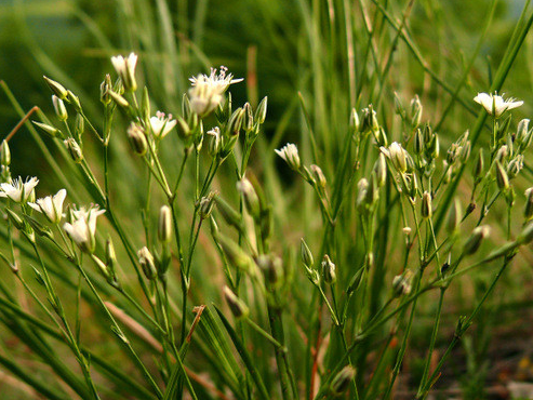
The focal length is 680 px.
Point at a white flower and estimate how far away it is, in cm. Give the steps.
Location: (209, 90)
Endpoints: (191, 109), (227, 72)
Span in pixels = sqrt((227 - 191)^2 + (109 - 72)^2) = 52 px
True span: about 1.0 cm
Distance from the camera = focal length * true span / span in pixels = 680 * 1.0 / 52 = 13.1 cm
